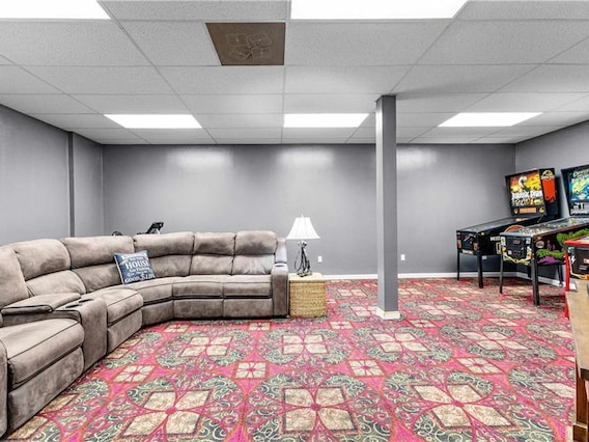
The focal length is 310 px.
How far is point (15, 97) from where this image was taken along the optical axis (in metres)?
3.41

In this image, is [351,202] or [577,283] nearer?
[577,283]

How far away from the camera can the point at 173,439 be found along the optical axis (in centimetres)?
171

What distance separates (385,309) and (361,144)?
3.51 m

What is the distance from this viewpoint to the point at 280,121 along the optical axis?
182 inches

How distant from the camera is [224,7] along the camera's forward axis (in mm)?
2053

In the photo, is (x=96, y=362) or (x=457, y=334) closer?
(x=96, y=362)

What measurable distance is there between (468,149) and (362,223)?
257 cm

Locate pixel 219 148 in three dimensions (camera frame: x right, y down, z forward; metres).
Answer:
(-1.45, -1.38, 5.99)

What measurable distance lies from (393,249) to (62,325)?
10.9 ft

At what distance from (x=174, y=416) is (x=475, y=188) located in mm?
6465

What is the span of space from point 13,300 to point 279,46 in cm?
299

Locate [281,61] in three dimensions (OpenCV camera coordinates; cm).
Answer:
(-12, -141, 279)

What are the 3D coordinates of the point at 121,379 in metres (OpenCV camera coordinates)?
(-1.32, 1.20, 2.36)

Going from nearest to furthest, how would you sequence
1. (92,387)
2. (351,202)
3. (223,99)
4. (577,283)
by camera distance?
(577,283) < (92,387) < (223,99) < (351,202)

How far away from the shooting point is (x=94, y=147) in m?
5.60

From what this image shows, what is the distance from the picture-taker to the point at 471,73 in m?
3.16

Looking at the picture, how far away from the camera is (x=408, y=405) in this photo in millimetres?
2031

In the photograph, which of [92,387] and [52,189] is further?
[52,189]

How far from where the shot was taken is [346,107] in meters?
4.06

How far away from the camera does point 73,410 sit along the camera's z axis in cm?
198

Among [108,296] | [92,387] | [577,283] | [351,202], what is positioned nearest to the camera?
[577,283]

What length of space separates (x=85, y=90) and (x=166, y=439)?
341cm
